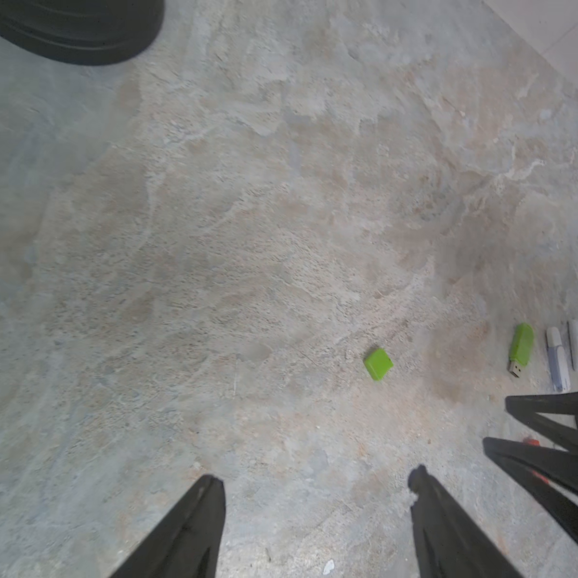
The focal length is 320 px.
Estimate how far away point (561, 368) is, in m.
0.34
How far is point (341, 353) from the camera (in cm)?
23.5
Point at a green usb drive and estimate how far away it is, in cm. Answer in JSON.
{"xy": [520, 352], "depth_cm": 31.7}
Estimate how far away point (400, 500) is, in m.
0.24
